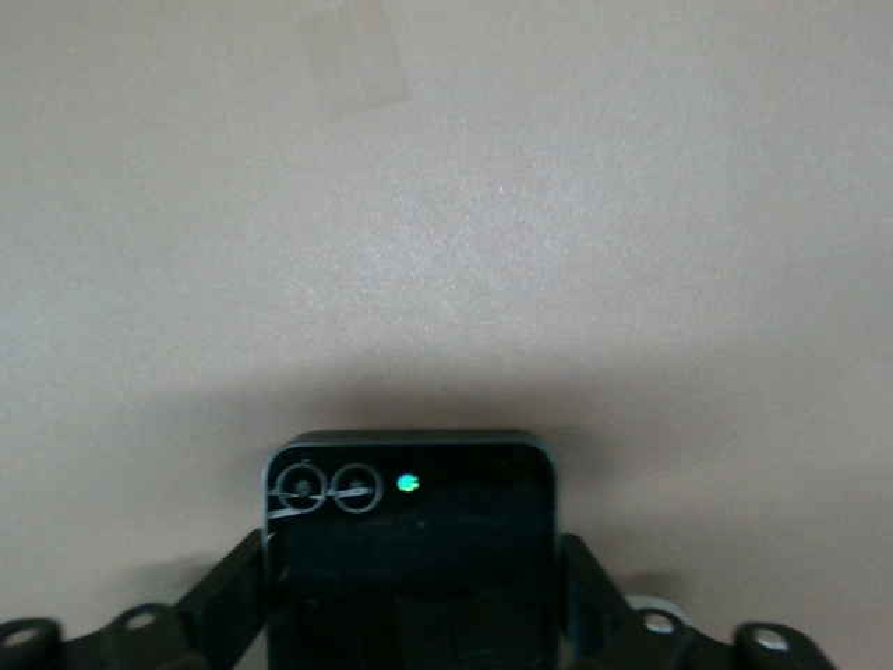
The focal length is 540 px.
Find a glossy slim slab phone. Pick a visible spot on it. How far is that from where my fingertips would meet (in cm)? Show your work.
Where the fingertips would meet: pixel (416, 545), depth ≈ 16.4 cm
Glossy slim slab phone: pixel (410, 540), depth ≈ 12.9 cm
Ahead = object depth - fingertip depth = 12.9 - 16.4 = -3.5 cm
Right of the fingertips ≈ 0.1 cm
Down from the fingertips ≈ -1.5 cm
Straight-line distance = √(ahead² + right² + down²) = √((-3.5)² + 0.1² + (-1.5)²) = 3.8 cm
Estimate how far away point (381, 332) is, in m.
0.14
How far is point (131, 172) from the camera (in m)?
0.14
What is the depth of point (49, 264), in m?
0.14
